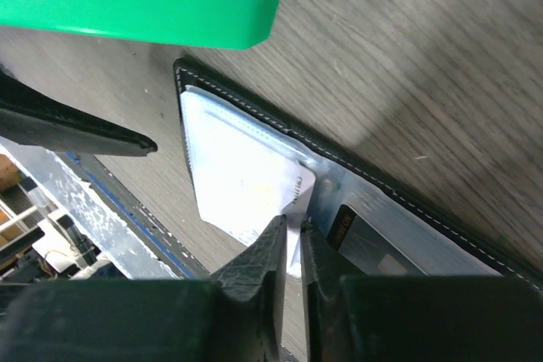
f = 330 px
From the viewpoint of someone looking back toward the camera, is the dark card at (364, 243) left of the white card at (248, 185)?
yes
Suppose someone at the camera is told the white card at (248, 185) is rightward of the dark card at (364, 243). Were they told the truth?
no
